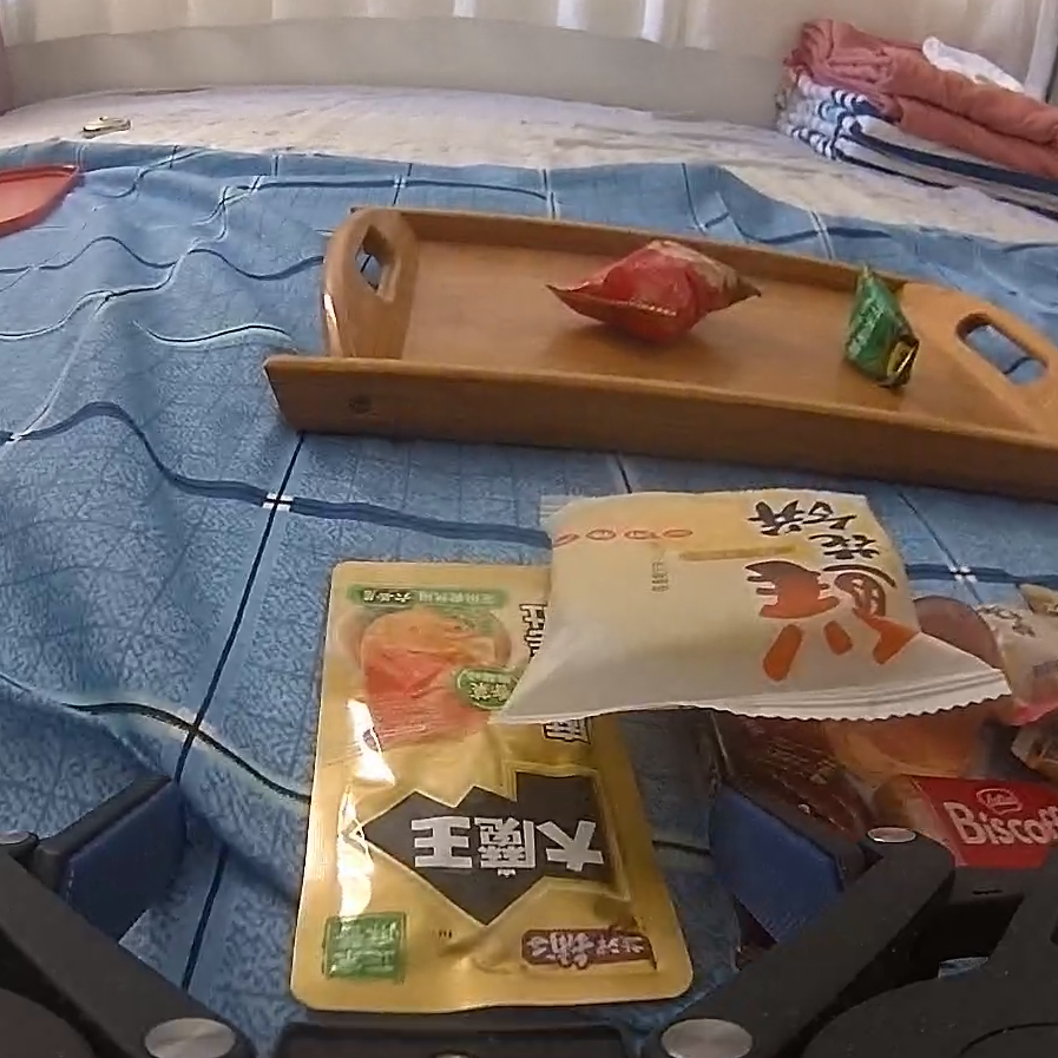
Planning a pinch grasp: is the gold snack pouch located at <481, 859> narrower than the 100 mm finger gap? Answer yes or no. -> yes
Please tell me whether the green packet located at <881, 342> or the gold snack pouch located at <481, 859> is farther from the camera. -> green packet
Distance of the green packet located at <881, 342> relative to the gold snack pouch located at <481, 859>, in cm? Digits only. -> 32.2
